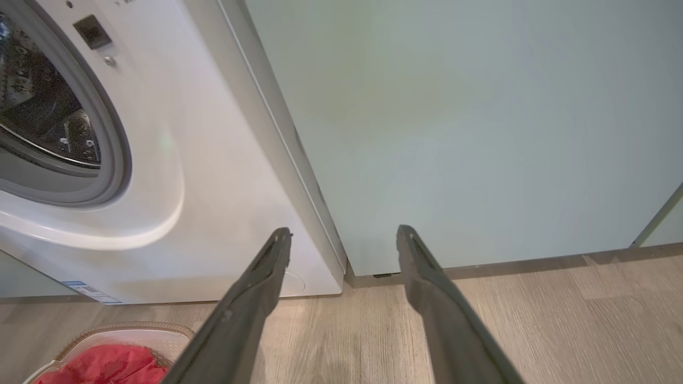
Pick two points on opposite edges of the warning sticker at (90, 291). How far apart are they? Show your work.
Actual size ≈ 10.5 cm
Edges: (68, 281), (114, 303)
Apparent size = sqrt((114 - 68)^2 + (303 - 281)^2) = 51 px
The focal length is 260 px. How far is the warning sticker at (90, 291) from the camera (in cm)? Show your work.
Depth = focal length * actual size / apparent size = 260 * 10.5 / 51 = 53.5 cm
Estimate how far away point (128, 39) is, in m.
0.186
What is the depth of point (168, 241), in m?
0.381
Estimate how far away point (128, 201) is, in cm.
35.4
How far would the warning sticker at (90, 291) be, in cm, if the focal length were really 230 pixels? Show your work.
Depth = focal length * actual size / apparent size = 230 * 10.5 / 51 = 47.4 cm
